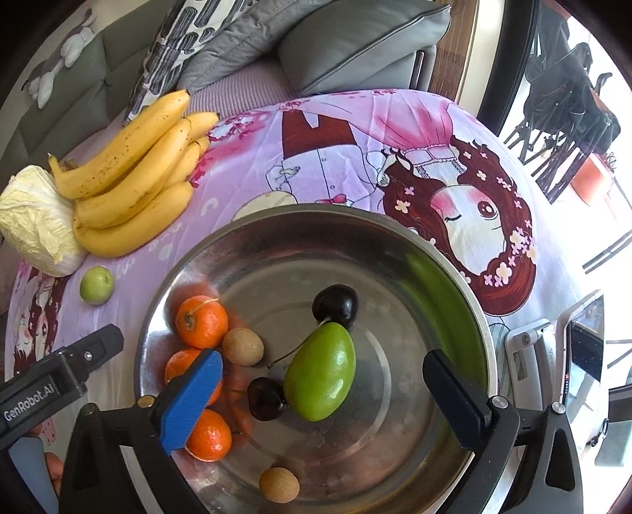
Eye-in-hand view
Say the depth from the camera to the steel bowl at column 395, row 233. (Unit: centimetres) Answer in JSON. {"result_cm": 14.7}
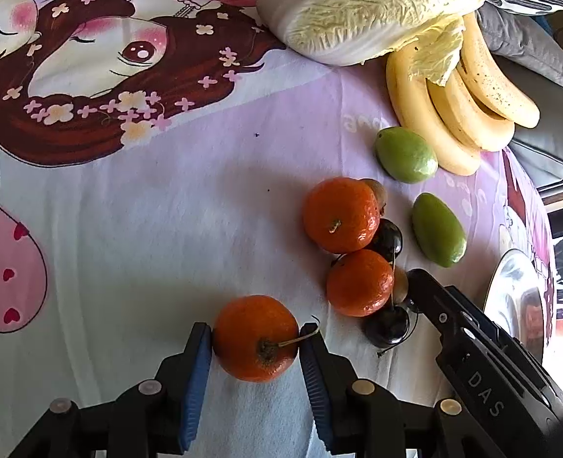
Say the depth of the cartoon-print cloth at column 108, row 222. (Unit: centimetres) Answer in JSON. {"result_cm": 11.9}
